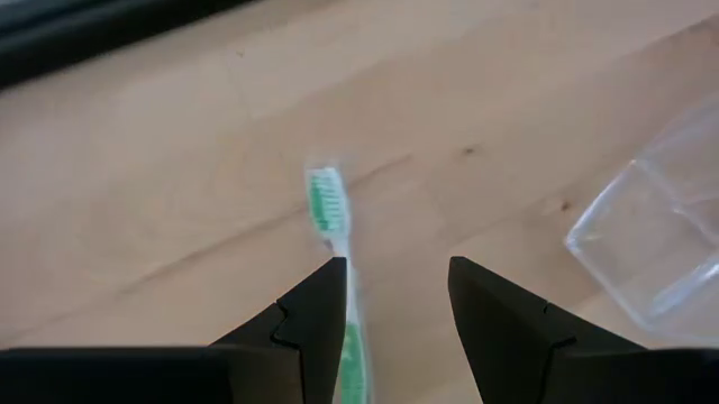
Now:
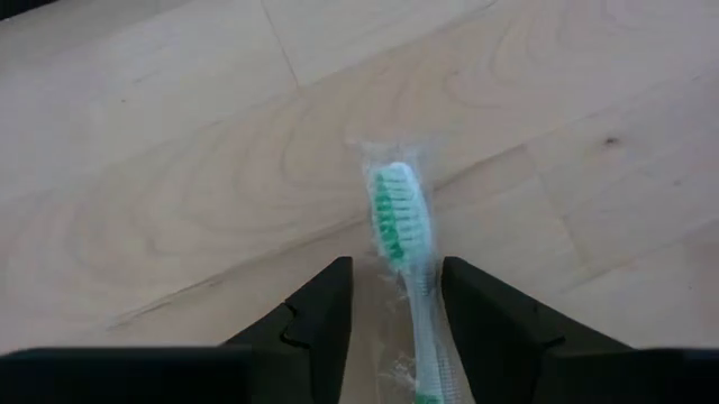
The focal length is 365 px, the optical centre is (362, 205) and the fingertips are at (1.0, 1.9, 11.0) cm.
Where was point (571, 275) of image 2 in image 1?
[444, 241]
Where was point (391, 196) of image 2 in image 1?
[322, 189]
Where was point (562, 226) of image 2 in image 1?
[437, 209]
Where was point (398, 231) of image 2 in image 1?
[326, 213]
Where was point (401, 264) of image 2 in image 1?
[330, 234]
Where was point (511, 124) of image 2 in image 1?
[402, 141]
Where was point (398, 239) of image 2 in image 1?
[326, 217]
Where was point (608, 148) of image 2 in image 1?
[468, 156]
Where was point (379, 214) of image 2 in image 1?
[313, 202]
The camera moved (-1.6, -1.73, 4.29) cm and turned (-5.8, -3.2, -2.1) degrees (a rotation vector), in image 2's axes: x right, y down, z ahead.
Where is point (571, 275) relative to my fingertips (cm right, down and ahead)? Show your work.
In image 1: (444, 241)
Lens distortion: small
Corrected for the turn = (444, 241) rotated by (5.8, 3.2, 2.1) degrees = (465, 208)
Parallax in x = 465 - 571 = -106 px
Pixels from centre = 465 - 362 = 103 px
Depth = (focal length × move right - pixels from centre × move ahead) / parallax = (365 × (-1.6) - 103 × 4.29) / (-106) = (-584 - 441.87) / (-106) = -1025.87 / (-106) = 9.7 cm
Right of the camera = (x - centre x) × depth / focal length = (571 - 362) × 9.7 / 365 = 5.6 cm
Down from the camera = (y - centre y) × depth / focal length = (275 - 205) × 9.7 / 365 = 1.9 cm
From the fingertips = (right, down, depth) - fingertips = (5.6, 1.9, 9.7) - (1.0, 1.9, 11.0) = (4.6, 0.0, -1.3) cm
Between the fingers? maybe
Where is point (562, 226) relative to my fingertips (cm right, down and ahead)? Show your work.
In image 1: (437, 209)
Lens distortion: small
Corrected for the turn = (437, 209) rotated by (5.8, 3.2, 2.1) degrees = (459, 175)
Parallax in x = 459 - 562 = -103 px
Pixels from centre = 459 - 362 = 97 px
Depth = (focal length × move right - pixels from centre × move ahead) / parallax = (365 × (-1.6) - 97 × 4.29) / (-103) = (-584 - 416.13) / (-103) = -1000.13 / (-103) = 9.7 cm
Right of the camera = (x - centre x) × depth / focal length = (562 - 362) × 9.7 / 365 = 5.3 cm
Down from the camera = (y - centre y) × depth / focal length = (226 - 205) × 9.7 / 365 = 0.6 cm
From the fingertips = (right, down, depth) - fingertips = (5.3, 0.6, 9.7) - (1.0, 1.9, 11.0) = (4.3, -1.3, -1.3) cm
Between the fingers? maybe
